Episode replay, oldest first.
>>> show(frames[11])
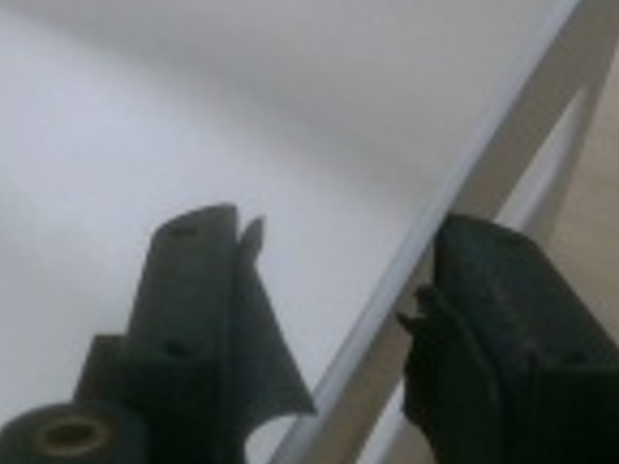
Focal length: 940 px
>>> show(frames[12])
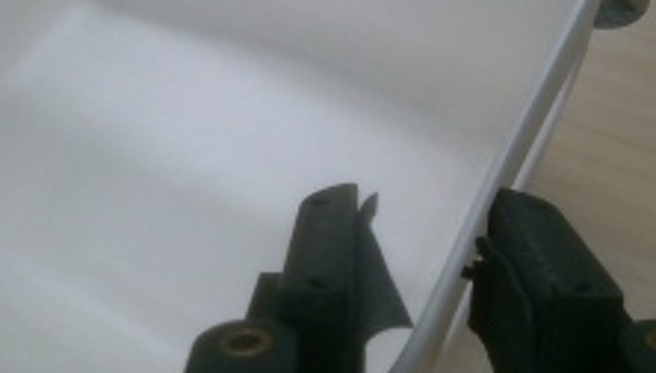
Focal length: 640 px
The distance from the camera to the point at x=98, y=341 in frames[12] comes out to 24 cm.
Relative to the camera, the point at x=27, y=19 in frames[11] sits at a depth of 31 cm.
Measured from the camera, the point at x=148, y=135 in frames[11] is 29 cm away.
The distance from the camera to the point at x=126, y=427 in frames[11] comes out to 7 cm.
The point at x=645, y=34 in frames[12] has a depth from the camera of 30 cm.
